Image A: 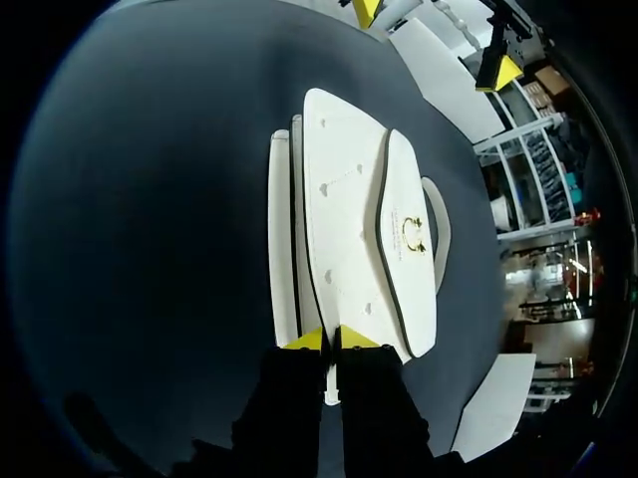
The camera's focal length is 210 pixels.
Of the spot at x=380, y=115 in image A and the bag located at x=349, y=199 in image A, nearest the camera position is the bag located at x=349, y=199 in image A.
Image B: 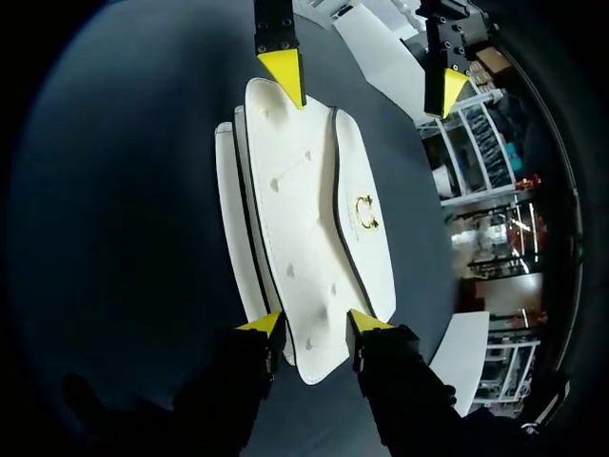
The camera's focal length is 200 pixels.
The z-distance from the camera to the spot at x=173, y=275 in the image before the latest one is 10.6 centimetres.
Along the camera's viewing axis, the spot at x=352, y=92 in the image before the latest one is 23.0 centimetres out.
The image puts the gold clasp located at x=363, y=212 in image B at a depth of 15.4 centimetres.
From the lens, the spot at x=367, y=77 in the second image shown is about 37.8 centimetres away.
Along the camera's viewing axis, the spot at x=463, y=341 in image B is 39.6 centimetres out.
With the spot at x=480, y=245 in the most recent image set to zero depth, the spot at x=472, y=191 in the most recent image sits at -58.3 centimetres.
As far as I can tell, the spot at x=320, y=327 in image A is 9.8 centimetres from the camera.
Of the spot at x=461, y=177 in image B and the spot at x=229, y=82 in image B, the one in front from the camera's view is the spot at x=229, y=82 in image B.
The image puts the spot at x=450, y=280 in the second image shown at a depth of 55.1 centimetres.
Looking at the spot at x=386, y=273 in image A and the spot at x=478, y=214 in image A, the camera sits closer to the spot at x=386, y=273 in image A.
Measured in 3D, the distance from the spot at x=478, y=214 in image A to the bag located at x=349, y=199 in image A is 45.6 centimetres.
